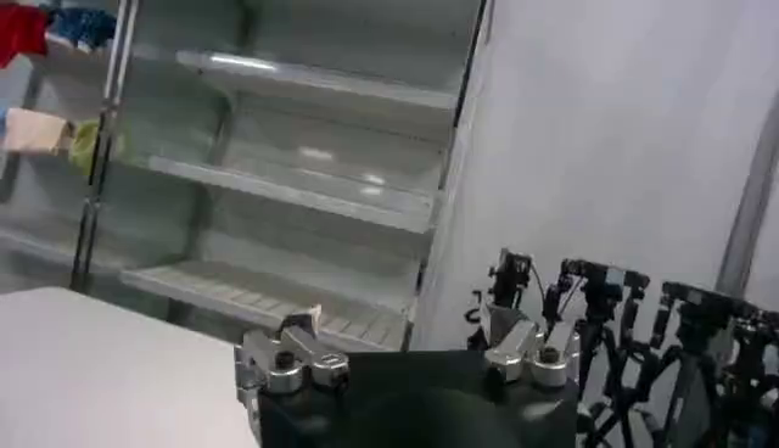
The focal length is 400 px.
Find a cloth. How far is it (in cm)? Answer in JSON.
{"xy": [37, 130], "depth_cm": 128.9}
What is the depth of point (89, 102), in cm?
171.9
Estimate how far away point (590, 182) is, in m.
1.538
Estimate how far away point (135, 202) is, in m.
1.268
